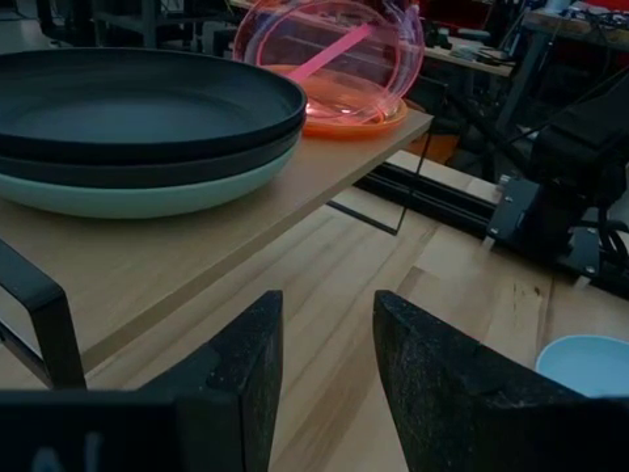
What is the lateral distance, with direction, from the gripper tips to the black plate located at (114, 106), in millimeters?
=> 133mm left
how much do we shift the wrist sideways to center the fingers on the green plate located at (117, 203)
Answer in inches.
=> 3.3in left
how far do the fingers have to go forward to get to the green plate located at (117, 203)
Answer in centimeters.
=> 7.4cm
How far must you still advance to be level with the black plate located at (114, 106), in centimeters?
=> 20.0cm
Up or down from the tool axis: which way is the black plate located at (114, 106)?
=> up
